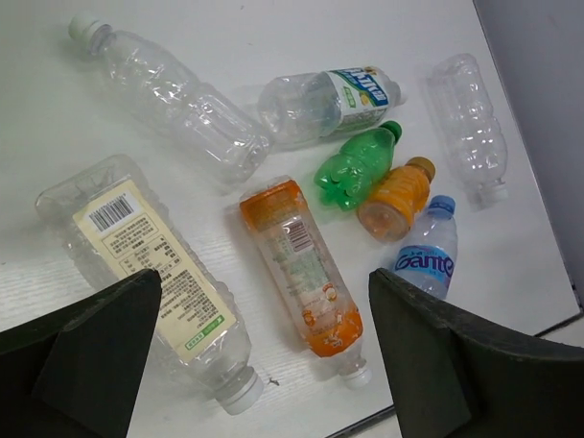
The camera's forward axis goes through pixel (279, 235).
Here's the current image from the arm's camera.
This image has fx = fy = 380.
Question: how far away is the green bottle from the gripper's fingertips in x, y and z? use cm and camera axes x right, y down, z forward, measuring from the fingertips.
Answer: (7.7, -7.7, 24.7)

